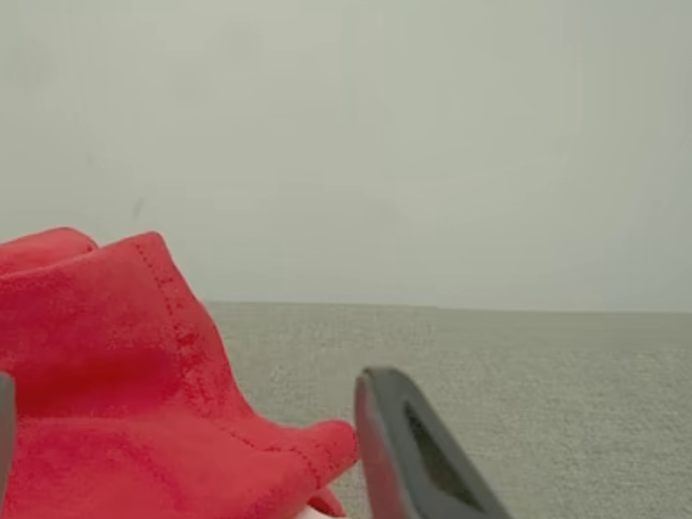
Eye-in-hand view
Operator: Which of the point at x=395, y=289 and the point at x=201, y=387 is at the greater distance from the camera?
Robot: the point at x=395, y=289
Operator: distance from camera to the point at x=191, y=200?
Robot: approximately 63.0 centimetres
Operator: How far is the point at x=446, y=215 from where the picture was taken?
Robot: approximately 63.6 centimetres
Operator: For this image, determine the depth of the point at x=523, y=304.
Robot: approximately 65.5 centimetres
Operator: Work out how far the point at x=395, y=289 is from the point at x=331, y=194.
Robot: approximately 8.5 centimetres
Operator: What's the range from the camera to the point at x=331, y=194?
Robot: approximately 63.1 centimetres
Operator: The point at x=226, y=7: more than 28 centimetres from the lens or not? Write 1 for yes and 0 for no.
Robot: 1
